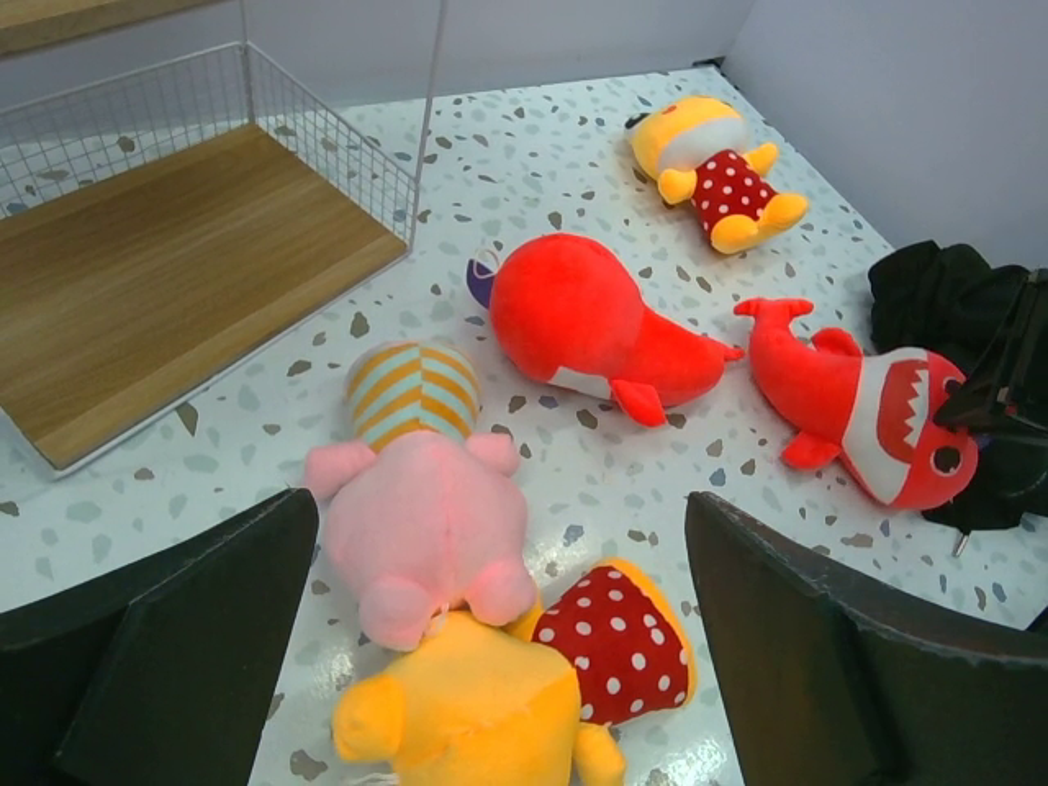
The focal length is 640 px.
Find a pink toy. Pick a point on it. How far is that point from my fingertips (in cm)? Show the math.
Where the fingertips would meet: pixel (499, 503), depth ≈ 14.8 cm
Pink toy: pixel (428, 516), depth ≈ 32.9 cm
Forward = object depth − fingertip depth = 32.9 − 14.8 = 18.1 cm
Right of the fingertips ≈ -4.7 cm
Down from the fingertips ≈ 3.7 cm
Total distance = √(forward² + right² + down²) = √(18.1² + (-4.7)² + 3.7²) = 19.1 cm
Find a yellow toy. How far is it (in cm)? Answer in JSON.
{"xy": [488, 704], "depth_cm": 29.0}
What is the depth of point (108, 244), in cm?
45.3
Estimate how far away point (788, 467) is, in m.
0.523
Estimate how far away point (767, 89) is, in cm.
87.5
